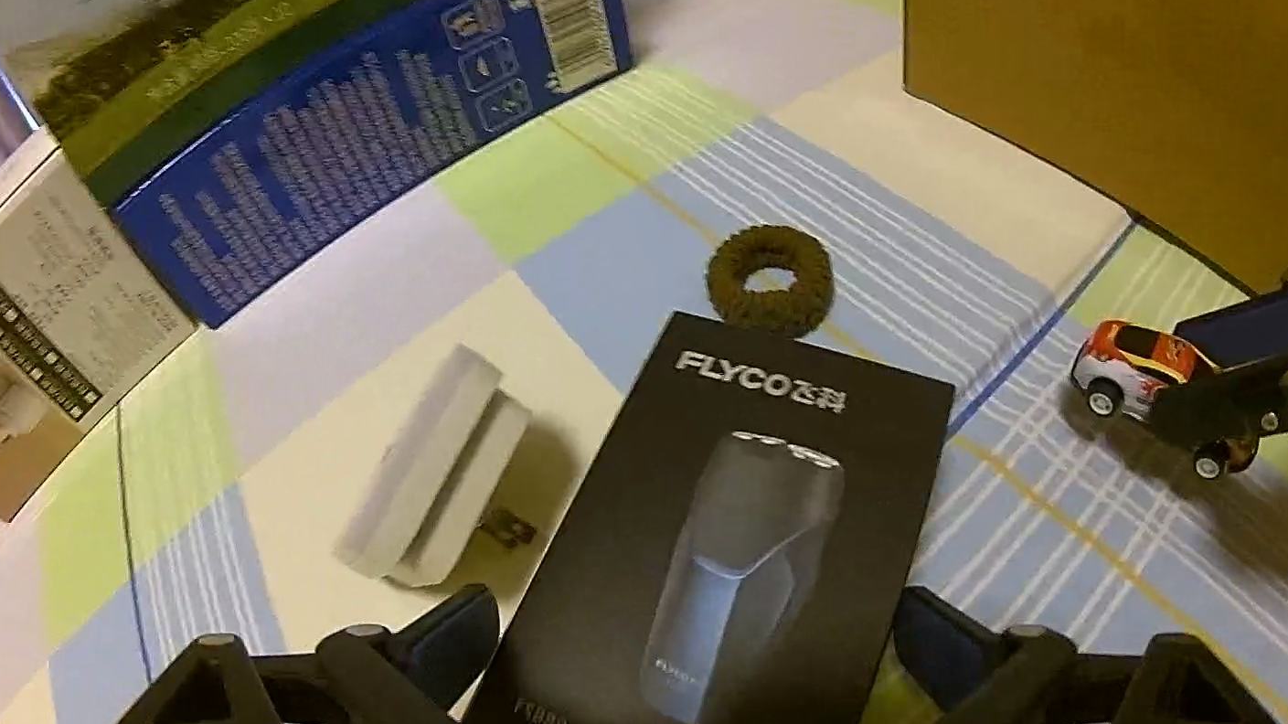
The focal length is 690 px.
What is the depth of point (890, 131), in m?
0.296
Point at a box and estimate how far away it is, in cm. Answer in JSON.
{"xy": [698, 626], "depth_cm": 13.1}
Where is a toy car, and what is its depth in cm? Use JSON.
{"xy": [1125, 362], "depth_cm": 16.8}
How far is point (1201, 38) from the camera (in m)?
0.167
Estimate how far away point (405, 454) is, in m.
0.157
